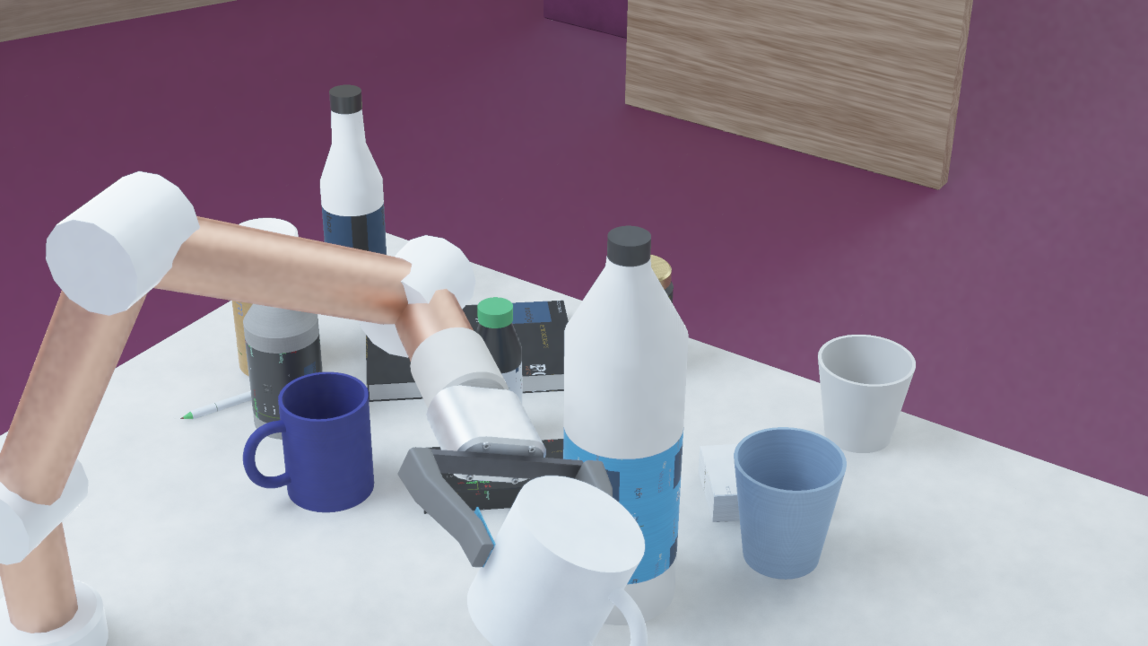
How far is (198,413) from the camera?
1.474 m

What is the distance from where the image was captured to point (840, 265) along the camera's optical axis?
302.3 cm

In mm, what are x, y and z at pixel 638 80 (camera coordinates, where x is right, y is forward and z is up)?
(140, 3592, 531)

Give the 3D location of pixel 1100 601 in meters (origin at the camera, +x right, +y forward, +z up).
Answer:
(0.409, 1.275, -0.216)

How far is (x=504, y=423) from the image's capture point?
41.98 inches

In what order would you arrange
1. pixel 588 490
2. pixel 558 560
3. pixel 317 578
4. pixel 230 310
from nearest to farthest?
pixel 558 560, pixel 588 490, pixel 317 578, pixel 230 310

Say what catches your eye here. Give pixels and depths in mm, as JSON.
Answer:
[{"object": "bottle", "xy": [631, 405], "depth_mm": 1142}, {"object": "cup", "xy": [786, 516], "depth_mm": 1250}]

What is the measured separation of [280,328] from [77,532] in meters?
0.234

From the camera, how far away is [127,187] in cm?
99.1

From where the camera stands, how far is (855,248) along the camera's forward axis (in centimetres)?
308.0

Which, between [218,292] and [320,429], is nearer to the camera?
[218,292]

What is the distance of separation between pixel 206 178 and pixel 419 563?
2144 millimetres

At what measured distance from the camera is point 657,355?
113.1cm

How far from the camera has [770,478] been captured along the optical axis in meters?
1.322

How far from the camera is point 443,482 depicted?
1000 mm

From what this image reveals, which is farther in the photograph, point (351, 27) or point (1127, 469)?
point (351, 27)

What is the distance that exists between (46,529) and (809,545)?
56.7cm

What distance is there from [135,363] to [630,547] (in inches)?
29.14
